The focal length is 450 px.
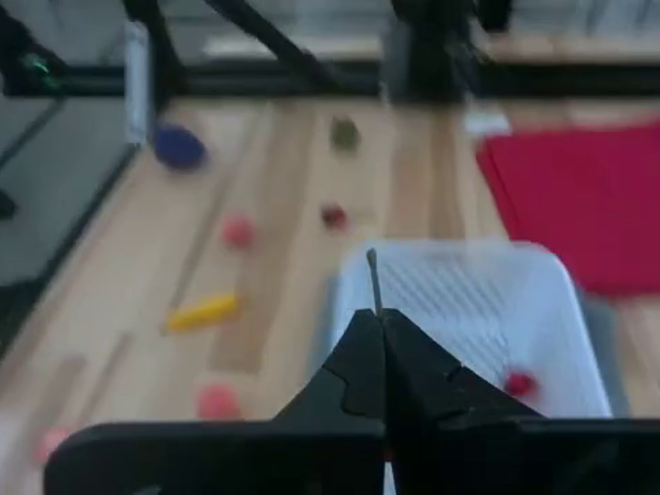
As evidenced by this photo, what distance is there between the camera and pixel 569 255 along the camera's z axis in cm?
39.9

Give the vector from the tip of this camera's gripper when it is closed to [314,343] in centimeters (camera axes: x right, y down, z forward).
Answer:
(-2.5, 6.0, 26.2)

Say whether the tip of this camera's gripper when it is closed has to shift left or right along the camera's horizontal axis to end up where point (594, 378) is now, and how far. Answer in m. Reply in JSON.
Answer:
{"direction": "right", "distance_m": 0.136}

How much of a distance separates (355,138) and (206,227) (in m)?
0.207

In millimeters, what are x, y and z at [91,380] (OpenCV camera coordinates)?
(-198, 110, 368)

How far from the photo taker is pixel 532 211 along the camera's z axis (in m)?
0.440

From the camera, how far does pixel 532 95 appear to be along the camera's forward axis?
1.883ft

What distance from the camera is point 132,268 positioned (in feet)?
1.458

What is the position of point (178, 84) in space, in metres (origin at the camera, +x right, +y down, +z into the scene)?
(-0.219, -0.234, 0.642)

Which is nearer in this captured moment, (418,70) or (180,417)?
(180,417)

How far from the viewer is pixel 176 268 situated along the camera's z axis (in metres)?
0.439

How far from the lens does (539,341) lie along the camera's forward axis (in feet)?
1.043

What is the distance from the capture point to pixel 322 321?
0.384m

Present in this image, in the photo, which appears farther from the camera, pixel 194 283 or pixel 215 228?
pixel 215 228

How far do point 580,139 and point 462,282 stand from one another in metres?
0.292

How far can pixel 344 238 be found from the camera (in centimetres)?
44.5

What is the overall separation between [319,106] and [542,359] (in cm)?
42.9

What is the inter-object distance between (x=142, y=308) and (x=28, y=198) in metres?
1.823

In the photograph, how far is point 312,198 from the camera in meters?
0.487

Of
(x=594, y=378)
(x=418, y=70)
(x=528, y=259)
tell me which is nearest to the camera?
(x=594, y=378)

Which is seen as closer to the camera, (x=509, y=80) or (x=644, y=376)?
(x=644, y=376)

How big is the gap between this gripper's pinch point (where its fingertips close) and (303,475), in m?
0.074

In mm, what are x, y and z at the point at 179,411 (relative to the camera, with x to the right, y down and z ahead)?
(-117, 127, 344)

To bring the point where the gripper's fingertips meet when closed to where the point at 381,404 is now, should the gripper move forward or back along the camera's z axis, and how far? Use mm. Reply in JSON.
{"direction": "back", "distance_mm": 46}

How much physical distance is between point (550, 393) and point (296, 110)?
45.8 cm

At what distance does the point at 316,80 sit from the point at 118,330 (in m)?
0.406

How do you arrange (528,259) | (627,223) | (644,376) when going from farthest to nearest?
(627,223) → (644,376) → (528,259)
